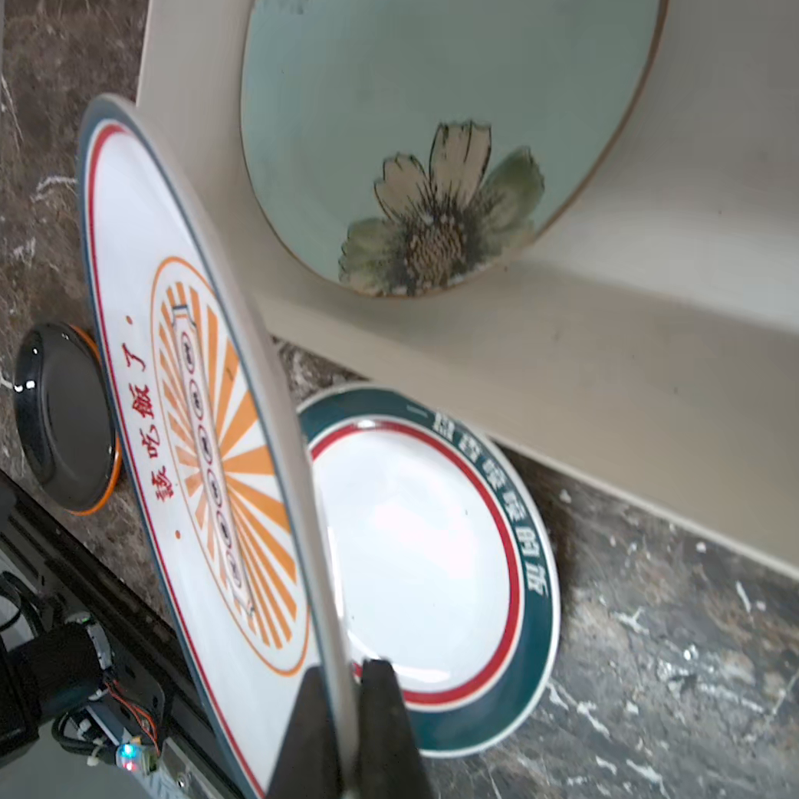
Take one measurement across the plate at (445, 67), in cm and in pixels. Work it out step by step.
Actual size ≈ 19.1 cm
Opposite edges: (240, 118), (626, 118)
Size in the image = 626 - 240 = 386 px
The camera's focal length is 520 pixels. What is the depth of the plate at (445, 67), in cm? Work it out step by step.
Distance from the camera = focal length * actual size / size in the image = 520 * 19.1 / 386 = 25.7 cm
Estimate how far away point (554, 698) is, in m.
0.24
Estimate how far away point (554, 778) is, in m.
0.25
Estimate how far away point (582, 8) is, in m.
0.20
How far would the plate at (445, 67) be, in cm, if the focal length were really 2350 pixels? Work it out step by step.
Distance from the camera = focal length * actual size / size in the image = 2350 * 19.1 / 386 = 116.3 cm
